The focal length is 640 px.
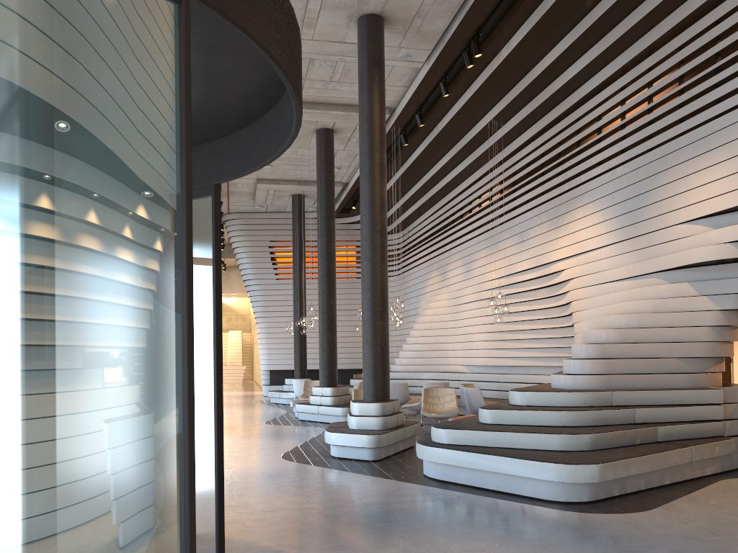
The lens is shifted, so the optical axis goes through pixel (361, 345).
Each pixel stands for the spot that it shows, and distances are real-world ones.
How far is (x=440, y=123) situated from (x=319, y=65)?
3040 millimetres

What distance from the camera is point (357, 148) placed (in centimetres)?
1431

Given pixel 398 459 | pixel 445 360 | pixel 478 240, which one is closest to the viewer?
pixel 398 459

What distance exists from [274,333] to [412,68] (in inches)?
481

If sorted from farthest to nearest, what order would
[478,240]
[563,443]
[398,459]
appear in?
[478,240] → [398,459] → [563,443]

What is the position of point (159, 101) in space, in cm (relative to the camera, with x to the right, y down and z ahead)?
(-58, -70, 182)

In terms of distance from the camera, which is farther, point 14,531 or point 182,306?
point 182,306

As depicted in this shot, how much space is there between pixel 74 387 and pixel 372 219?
287 inches

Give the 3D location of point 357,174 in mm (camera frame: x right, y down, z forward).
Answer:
(-117, -4415, 16433)

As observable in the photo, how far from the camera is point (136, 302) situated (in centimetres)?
174

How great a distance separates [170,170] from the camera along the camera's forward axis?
1.84 m

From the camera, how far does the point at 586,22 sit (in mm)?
8337

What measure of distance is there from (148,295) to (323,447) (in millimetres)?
7760

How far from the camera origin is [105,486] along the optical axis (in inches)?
65.6

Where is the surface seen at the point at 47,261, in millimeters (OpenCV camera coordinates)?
(-780, -207, 1577)

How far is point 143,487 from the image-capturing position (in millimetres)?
1747

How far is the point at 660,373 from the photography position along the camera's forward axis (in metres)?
7.73

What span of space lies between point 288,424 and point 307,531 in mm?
7846

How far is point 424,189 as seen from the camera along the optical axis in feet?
53.4

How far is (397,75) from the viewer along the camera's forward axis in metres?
10.9

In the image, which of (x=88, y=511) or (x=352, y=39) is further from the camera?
(x=352, y=39)

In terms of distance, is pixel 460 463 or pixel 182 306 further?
pixel 460 463

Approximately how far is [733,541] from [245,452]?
6164mm
